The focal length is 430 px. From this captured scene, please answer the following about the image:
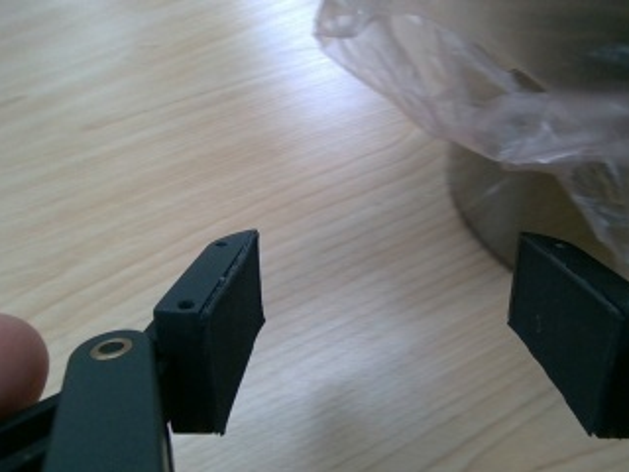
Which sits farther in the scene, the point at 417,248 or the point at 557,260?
the point at 417,248

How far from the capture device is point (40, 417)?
68mm

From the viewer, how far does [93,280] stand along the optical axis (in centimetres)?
18.6

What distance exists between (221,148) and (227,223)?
0.046 meters

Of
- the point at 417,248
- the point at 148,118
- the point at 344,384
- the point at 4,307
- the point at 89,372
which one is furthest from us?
the point at 148,118

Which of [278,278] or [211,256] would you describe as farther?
[278,278]

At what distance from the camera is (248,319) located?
0.094 m

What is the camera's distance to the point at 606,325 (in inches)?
2.57

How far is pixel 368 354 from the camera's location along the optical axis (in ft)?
0.477

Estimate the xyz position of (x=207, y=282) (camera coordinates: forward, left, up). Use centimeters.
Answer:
(8.1, 2.0, -0.9)

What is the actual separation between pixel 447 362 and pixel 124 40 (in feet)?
0.924

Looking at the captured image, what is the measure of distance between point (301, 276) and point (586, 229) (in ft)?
0.342

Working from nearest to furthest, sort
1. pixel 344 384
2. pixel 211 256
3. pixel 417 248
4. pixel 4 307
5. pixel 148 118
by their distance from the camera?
pixel 211 256, pixel 344 384, pixel 417 248, pixel 4 307, pixel 148 118

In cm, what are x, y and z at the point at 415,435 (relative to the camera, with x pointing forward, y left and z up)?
(12.9, -3.1, -6.2)

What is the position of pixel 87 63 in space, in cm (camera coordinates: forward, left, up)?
(27.9, 14.3, 10.9)

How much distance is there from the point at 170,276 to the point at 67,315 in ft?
0.142

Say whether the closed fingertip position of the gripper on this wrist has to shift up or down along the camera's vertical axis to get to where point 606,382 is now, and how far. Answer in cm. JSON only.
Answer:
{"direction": "down", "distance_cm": 1.8}

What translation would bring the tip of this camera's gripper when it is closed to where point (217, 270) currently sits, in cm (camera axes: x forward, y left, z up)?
(-2.6, 3.9, 0.0)

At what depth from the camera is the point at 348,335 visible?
15.1 centimetres

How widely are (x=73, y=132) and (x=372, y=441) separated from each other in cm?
22.2

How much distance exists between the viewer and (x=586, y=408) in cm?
7.0

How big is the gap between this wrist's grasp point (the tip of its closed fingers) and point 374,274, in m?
0.051

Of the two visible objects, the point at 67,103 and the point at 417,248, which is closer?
the point at 417,248

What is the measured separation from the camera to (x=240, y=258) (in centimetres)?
9.1

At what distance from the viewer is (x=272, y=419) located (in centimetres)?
14.1

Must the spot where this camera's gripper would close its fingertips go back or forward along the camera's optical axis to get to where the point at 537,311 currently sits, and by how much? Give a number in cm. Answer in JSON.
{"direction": "back", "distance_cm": 2.4}

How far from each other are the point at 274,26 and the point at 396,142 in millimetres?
128
